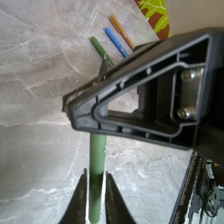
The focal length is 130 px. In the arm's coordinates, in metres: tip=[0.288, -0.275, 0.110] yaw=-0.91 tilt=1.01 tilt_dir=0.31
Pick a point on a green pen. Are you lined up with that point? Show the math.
Green pen: at (97, 154)
Where the gripper would land if lowered straight down: (94, 183)
Gap right in the picture: about -0.004 m
Gap up in the picture: about 0.017 m
Picture right, in the arm's axes = (cos(yaw), sin(yaw)) = (cos(-0.91), sin(-0.91)) = (0.614, -0.790)
Picture up, in the arm's axes = (-sin(yaw), cos(yaw)) = (0.790, 0.614)
Move = gap right * picture right + gap up * picture up = -0.004 * (0.614, -0.790) + 0.017 * (0.790, 0.614) = (0.011, 0.014) m
Goal = tip + move = (0.288, -0.275) + (0.011, 0.014) = (0.299, -0.261) m
Distance to move = sqrt(0.011^2 + 0.014^2) = 0.018 m
Lined up (within 0.02 m)? 0.018 < 0.02, so yes
